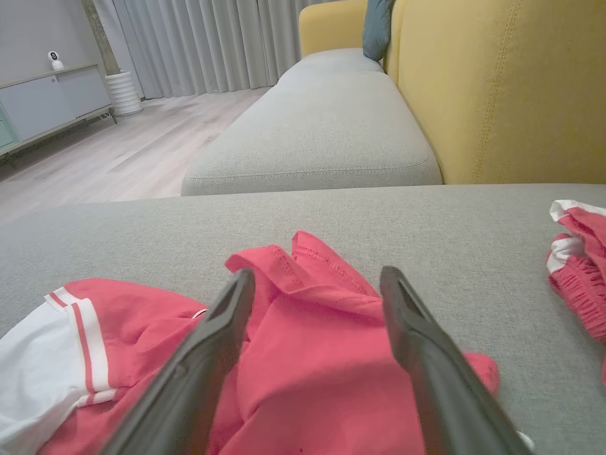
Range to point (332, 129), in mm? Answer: It's roughly 727 millimeters from the lens.
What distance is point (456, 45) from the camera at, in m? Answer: The camera is 0.588 meters from point (456, 45).
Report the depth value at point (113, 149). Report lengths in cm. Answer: 222.0 centimeters.
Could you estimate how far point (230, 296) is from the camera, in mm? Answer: 95 millimeters, roughly.
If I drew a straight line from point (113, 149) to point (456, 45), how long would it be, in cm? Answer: Approximately 229.4 centimeters.
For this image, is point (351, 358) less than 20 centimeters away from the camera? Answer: Yes.
